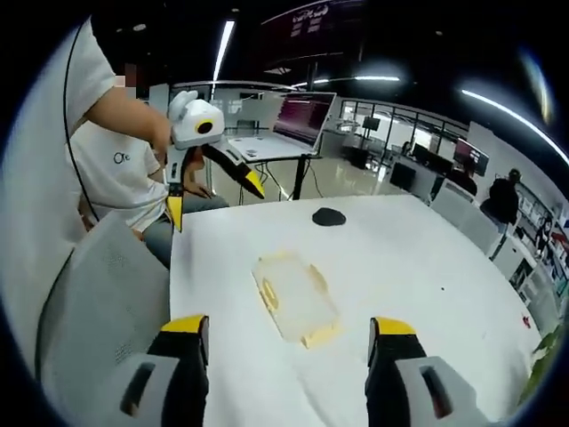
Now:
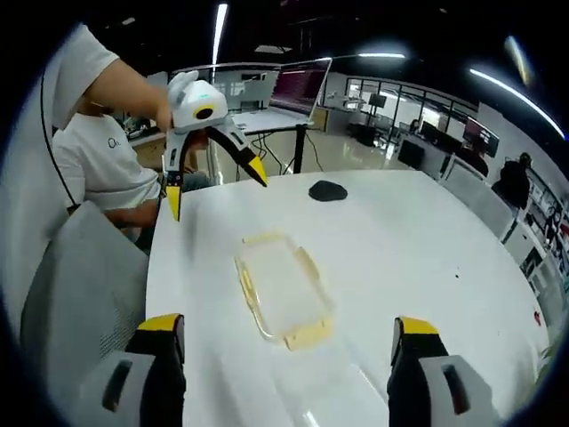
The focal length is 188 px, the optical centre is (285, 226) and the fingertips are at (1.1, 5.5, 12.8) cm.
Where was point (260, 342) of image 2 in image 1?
[279, 342]
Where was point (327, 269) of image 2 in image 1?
[333, 283]
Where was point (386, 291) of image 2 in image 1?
[383, 300]
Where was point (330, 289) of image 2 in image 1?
[336, 298]
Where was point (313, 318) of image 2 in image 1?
[324, 321]
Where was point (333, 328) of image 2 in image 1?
[341, 330]
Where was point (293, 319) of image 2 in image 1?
[308, 323]
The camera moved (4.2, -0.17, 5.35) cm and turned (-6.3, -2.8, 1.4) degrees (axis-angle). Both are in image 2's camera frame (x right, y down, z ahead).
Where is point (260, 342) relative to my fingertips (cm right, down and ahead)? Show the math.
Match in image 1: (279, 342)
Lens distortion: too large to triangulate
Depth by eye ~ 20.4 cm
Right of the camera ~ -3.2 cm
Down from the camera ~ 14.7 cm
Offset = (right, down, depth) - fingertips = (-3.2, 14.7, 20.4) - (1.1, 5.5, 12.8) = (-4.3, 9.2, 7.6) cm
Between the fingers? no
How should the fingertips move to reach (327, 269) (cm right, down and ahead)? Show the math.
Match in image 1: (333, 283)
Lens distortion: small
Without the rotation = (333, 283) rotated by (6.3, 2.8, -1.4) degrees = (343, 260)
Disparity in x = 343 - 327 = 16 px
Pixels from centre = 343 - 285 = 58 px
Depth = (focal length * move right - pixels from centre * move ahead) / disparity = (188 * 4.2 - 58 * 5.35) / 16 = (789.6 - 310.3) / 16 = 479.3 / 16 = 30.0 cm
Right of the camera ~ 7.0 cm
Down from the camera ~ 7.1 cm
Offset = (right, down, depth) - fingertips = (7.0, 7.1, 30.0) - (1.1, 5.5, 12.8) = (5.9, 1.6, 17.2) cm
Between the fingers? no
